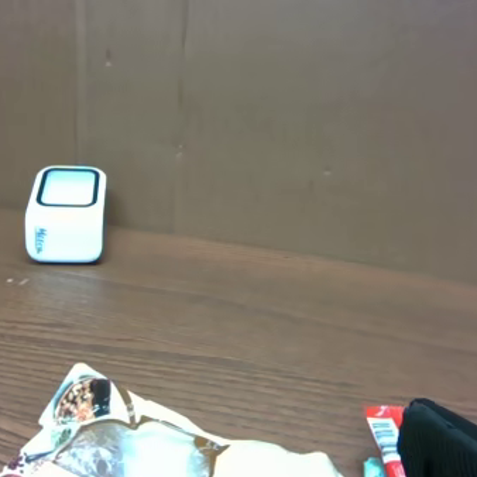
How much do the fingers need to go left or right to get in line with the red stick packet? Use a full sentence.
For the fingers to line up with the red stick packet, the hand should shift 13.0 centimeters to the right.

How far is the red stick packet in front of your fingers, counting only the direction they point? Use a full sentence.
Counting only the direction the gripper points, the red stick packet is ahead of the jaw tips by 15.7 centimeters.

